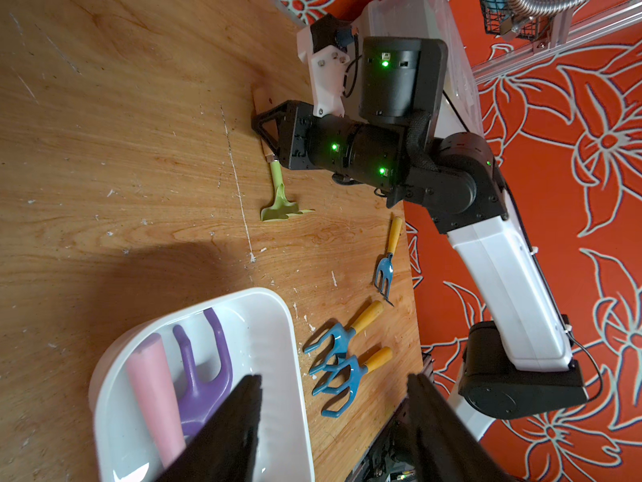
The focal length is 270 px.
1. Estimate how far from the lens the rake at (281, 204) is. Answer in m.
It's about 0.381 m away.
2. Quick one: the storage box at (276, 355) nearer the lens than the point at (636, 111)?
yep
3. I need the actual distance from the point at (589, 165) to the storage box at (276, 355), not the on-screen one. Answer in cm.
I get 77.7 cm.
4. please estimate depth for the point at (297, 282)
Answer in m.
Around 0.398 m.
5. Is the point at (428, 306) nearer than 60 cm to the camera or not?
nope
